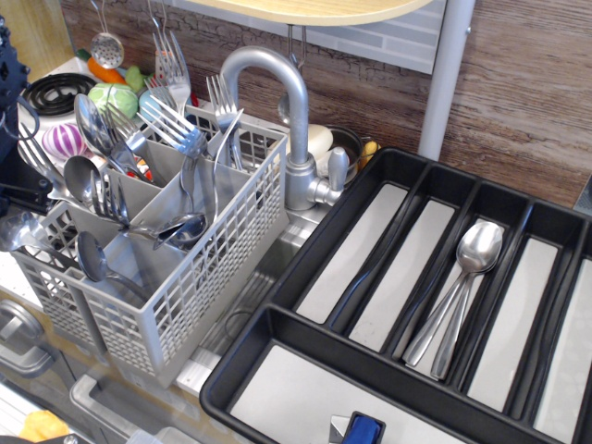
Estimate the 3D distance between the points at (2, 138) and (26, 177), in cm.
2.9
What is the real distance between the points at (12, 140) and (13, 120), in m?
0.017
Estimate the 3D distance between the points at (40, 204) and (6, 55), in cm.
11.5
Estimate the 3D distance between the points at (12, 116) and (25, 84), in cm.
3.1
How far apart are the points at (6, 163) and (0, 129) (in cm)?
4.1
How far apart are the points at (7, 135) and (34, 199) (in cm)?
4.6
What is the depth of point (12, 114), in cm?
36.9
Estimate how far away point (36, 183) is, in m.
0.377
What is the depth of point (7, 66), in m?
0.315
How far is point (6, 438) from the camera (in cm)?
25.7
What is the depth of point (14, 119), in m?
0.375
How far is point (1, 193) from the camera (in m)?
0.379
